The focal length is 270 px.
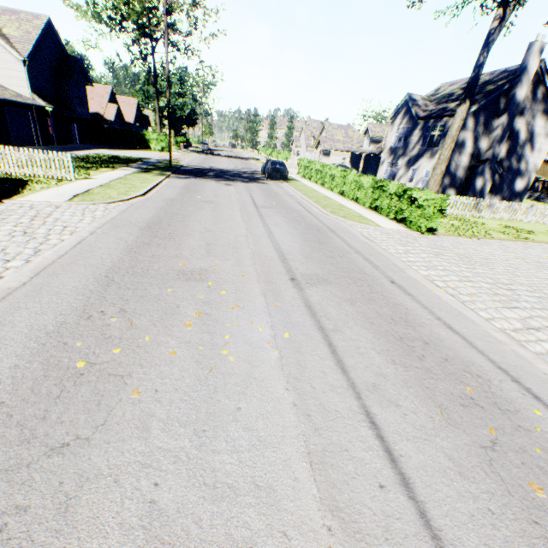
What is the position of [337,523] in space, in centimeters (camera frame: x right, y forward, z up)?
(54, 232, -212)

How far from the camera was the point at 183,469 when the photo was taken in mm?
2543

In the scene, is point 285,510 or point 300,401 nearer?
point 285,510

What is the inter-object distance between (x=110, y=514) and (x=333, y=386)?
8.59ft

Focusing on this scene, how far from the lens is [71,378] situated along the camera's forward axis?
3289 mm

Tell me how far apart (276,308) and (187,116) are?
62475mm

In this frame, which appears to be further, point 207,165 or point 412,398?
point 207,165

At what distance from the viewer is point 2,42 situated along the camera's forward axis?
74.4 ft

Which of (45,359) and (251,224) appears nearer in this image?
(45,359)

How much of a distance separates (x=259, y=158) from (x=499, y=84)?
39.8m

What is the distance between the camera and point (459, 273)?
8164 mm

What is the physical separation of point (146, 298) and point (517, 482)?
220 inches

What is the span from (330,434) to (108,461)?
7.27 ft

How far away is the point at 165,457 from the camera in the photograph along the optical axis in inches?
103

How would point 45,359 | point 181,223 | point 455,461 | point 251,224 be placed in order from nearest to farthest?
point 455,461 → point 45,359 → point 181,223 → point 251,224

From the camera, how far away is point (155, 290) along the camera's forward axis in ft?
17.4

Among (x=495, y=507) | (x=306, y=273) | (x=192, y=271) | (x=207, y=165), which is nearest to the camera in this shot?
(x=495, y=507)

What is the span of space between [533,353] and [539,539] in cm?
358

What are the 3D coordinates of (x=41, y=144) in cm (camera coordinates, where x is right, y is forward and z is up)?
(-2247, 2648, 1254)

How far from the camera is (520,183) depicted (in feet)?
85.1

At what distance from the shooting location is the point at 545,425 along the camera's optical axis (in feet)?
11.6

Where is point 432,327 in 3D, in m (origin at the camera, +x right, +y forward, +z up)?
(3.09, 5.33, -1.04)

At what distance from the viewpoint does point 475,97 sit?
74.3 ft
